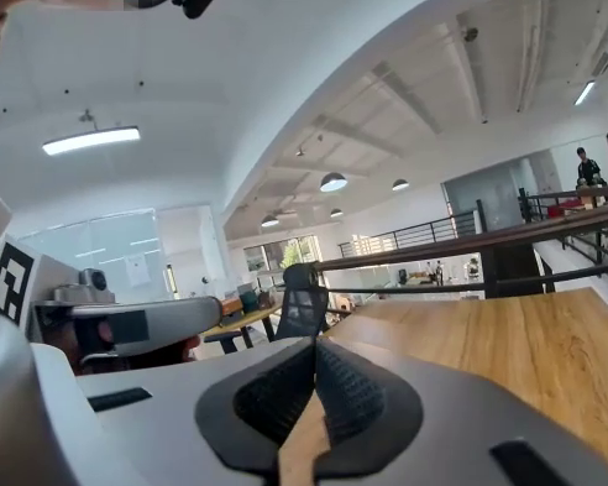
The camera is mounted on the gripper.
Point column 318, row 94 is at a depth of 1.221 metres.
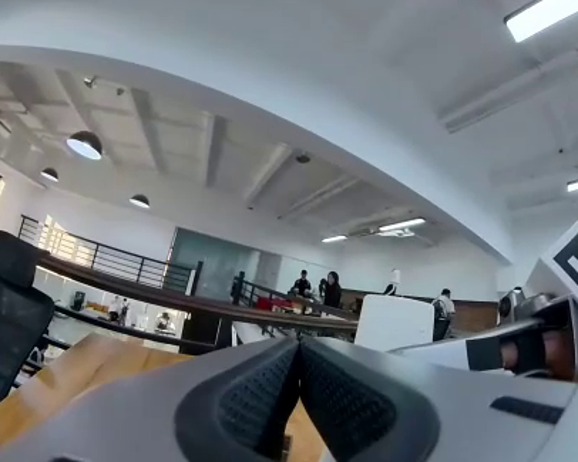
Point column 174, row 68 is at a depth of 1.177 metres.
